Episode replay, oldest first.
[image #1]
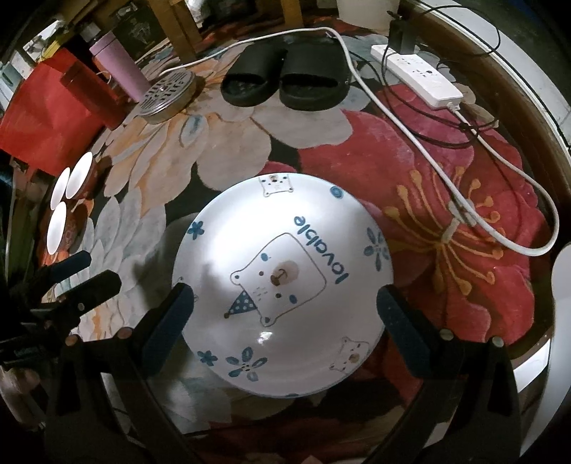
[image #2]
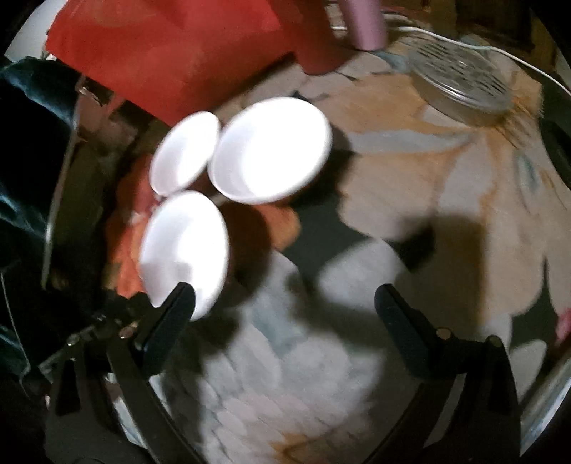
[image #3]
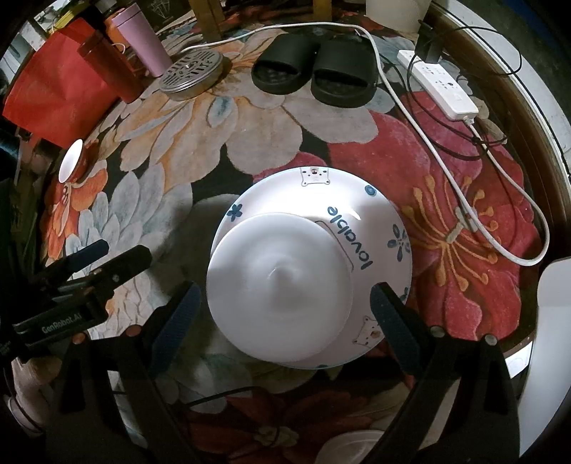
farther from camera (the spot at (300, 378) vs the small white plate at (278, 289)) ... spot at (300, 378)
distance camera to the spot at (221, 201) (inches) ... 11
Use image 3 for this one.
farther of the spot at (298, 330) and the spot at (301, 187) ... spot at (301, 187)
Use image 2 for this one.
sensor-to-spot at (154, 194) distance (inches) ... 12
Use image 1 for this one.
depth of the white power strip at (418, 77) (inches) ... 10
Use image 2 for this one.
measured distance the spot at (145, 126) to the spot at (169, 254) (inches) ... 15
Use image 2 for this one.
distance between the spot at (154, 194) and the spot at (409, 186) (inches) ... 13
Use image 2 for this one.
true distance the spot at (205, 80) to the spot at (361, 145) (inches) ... 9
